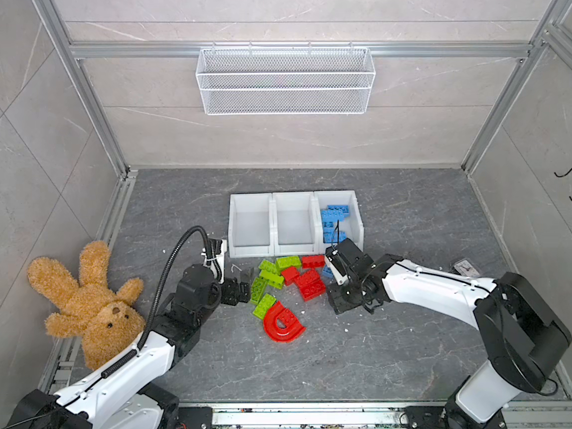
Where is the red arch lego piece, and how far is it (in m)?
(281, 324), 0.888 m
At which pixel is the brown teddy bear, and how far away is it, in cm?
(107, 321), 79.6 cm
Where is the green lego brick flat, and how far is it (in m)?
(265, 265), 0.989 m
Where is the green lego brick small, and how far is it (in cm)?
(260, 311), 90.3 cm
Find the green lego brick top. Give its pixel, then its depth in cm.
(282, 263), 96.8 cm
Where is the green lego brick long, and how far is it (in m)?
(275, 279), 0.943 m
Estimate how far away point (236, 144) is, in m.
1.21
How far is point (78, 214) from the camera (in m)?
1.02
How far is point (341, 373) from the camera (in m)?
0.82
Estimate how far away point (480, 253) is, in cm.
102.4
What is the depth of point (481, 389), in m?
0.58
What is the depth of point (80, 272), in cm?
90.2
